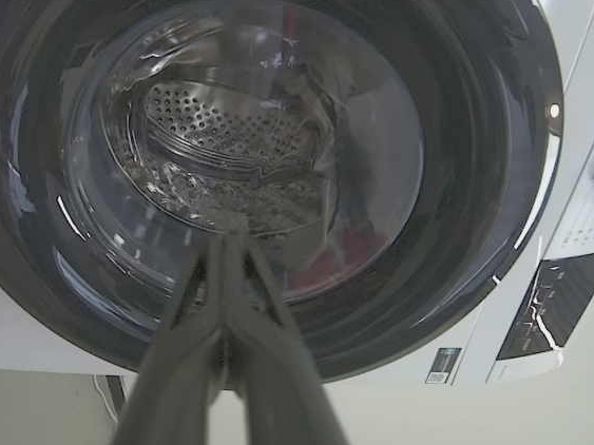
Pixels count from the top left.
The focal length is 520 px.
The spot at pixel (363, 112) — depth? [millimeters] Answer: 449
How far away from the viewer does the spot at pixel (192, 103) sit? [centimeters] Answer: 46.7
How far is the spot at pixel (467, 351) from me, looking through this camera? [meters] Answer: 0.651
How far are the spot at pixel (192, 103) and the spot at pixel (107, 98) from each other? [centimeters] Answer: 7.7
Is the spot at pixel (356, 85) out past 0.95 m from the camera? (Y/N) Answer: N.
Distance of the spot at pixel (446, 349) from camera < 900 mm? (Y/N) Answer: Y.
